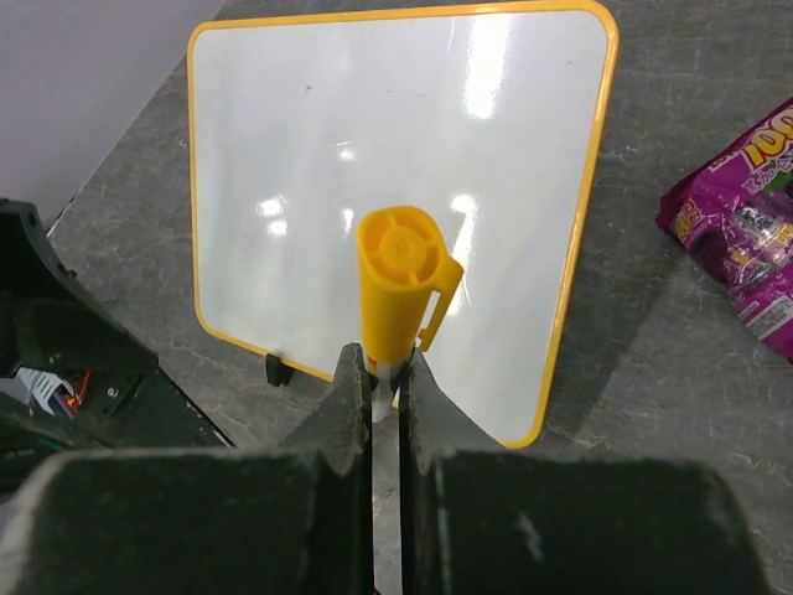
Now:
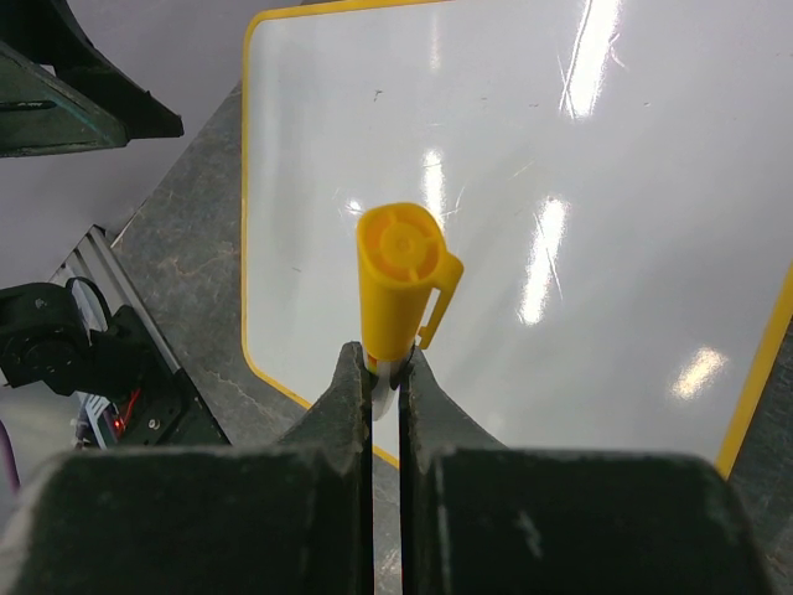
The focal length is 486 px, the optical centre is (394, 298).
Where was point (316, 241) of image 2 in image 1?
[261, 209]
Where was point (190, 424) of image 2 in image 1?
[148, 388]
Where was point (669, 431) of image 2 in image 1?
[524, 311]
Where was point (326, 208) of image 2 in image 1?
[269, 182]
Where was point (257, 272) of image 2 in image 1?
[207, 243]
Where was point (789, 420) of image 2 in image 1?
[609, 312]
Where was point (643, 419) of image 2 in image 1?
[508, 306]
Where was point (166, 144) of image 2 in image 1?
[91, 142]
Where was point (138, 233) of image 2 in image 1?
[71, 227]
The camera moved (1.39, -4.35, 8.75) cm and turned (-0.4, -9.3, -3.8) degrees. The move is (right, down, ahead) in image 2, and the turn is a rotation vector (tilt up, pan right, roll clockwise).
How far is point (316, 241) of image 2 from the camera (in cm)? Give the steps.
Same point in image 1: (261, 209)
Lens distortion: small
Corrected for the turn = (261, 209) rotated by (0.4, 9.3, 3.8) degrees = (349, 202)
Parallax in y = 202 - 241 = -39 px
Pixels from centre = 202 - 298 = -96 px
Depth = (focal length · move down - pixels from centre · move ahead) / parallax = (486 · (-4.35) - (-96) · 8.75) / (-39) = (-2114.1 - (-840)) / (-39) = -1274.1 / (-39) = 32.7 cm
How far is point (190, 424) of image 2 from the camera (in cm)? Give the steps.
Same point in image 1: (148, 388)
Lens distortion: small
Corrected for the turn = (148, 388) rotated by (0.4, 9.3, 3.8) degrees = (236, 366)
Parallax in y = 366 - 424 = -58 px
Pixels from centre = 366 - 298 = 68 px
Depth = (focal length · move down - pixels from centre · move ahead) / parallax = (486 · (-4.35) - 68 · 8.75) / (-58) = (-2114.1 - 595) / (-58) = -2709.1 / (-58) = 46.7 cm
